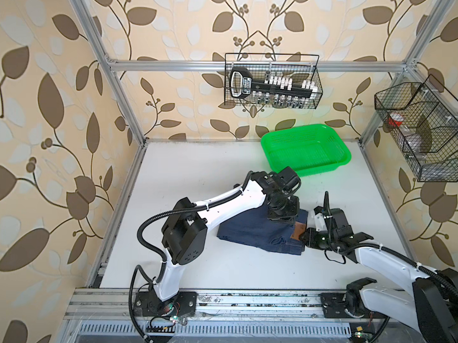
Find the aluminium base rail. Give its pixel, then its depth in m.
(97, 313), 0.741 m
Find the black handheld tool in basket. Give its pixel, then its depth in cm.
(241, 85), 86.7 cm
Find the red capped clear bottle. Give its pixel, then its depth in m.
(396, 119), 0.824 m
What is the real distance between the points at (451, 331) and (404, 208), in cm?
66.6
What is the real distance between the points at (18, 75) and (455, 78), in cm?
125.2
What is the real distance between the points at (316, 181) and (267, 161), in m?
0.244
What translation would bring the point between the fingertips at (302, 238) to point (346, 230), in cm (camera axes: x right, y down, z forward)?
7.8, -8.7, -19.2
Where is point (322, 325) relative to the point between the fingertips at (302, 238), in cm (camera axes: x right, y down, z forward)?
1.4, 21.3, -17.0
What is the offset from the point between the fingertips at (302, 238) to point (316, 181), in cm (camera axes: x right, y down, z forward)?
10.9, -20.5, 17.0
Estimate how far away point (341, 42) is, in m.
0.876
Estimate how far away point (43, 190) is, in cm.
65.1
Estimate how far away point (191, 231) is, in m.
0.475
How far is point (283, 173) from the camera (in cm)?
67.0
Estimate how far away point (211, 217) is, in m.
0.500
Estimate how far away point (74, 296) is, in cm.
77.7
